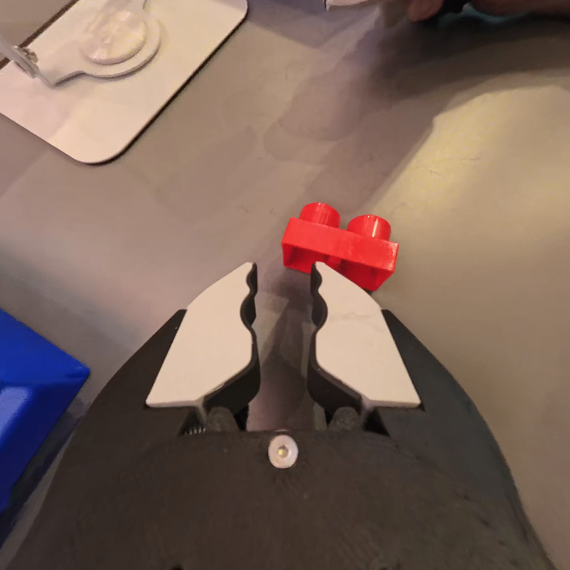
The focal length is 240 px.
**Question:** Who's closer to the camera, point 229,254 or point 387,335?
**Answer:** Point 387,335

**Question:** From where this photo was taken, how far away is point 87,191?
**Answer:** 0.192 meters

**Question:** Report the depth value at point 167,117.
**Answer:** 0.206 meters

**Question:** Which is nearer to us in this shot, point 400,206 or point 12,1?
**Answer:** Point 400,206

